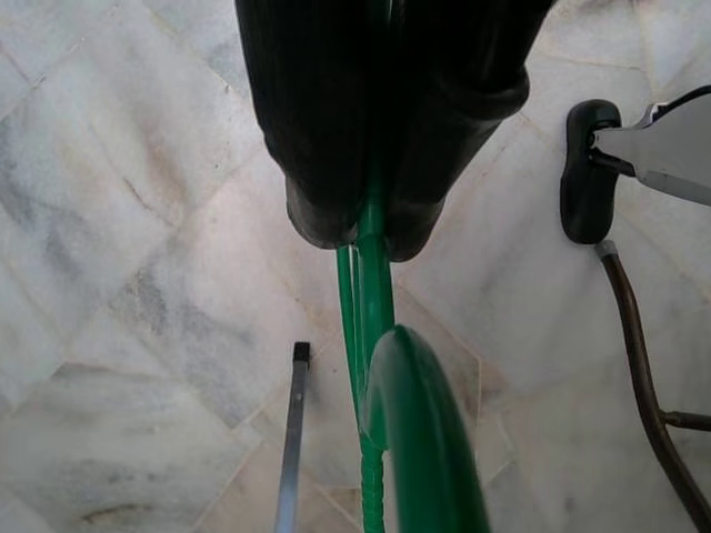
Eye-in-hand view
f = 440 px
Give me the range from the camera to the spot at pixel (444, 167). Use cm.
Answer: 6.6 centimeters
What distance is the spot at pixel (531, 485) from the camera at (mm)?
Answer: 653 millimeters
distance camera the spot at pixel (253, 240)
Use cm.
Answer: 62.3 centimeters
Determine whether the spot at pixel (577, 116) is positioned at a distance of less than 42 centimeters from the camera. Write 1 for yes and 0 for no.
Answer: 0
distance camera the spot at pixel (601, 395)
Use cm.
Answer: 63.5 centimeters
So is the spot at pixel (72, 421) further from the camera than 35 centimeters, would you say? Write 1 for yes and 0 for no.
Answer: 1
